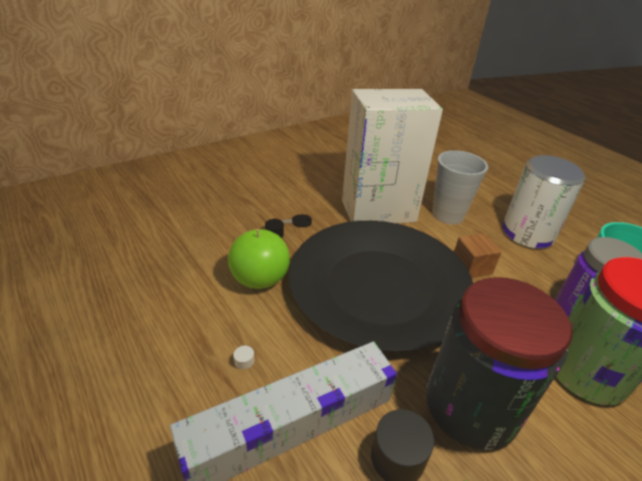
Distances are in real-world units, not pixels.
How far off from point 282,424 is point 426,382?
6.10 inches

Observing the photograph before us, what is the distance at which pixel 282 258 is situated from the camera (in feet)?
1.557

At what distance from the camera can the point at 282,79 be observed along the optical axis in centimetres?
78.7

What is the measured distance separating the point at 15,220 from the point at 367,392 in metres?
0.503

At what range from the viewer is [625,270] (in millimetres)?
359

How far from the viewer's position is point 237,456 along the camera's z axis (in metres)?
0.323

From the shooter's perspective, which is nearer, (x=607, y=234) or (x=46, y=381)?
(x=46, y=381)

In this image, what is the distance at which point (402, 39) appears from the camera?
893 mm

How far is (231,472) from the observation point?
1.095 ft

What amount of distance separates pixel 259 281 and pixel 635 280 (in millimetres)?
353

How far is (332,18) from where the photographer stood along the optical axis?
0.776 metres

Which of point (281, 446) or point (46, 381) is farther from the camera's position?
point (46, 381)

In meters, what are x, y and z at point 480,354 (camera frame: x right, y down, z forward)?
(0.114, 0.082, 0.302)

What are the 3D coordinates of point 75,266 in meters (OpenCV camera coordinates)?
(-0.282, 0.030, 0.518)

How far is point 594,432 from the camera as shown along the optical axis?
376 mm

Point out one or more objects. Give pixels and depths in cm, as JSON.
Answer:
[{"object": "box", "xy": [282, 415], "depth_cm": 33.4}, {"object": "can", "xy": [543, 200], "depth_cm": 53.4}, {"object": "jar", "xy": [497, 361], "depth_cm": 29.6}, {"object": "plate", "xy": [378, 284], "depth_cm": 50.9}]

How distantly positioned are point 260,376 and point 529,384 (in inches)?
9.27

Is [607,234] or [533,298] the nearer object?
[533,298]
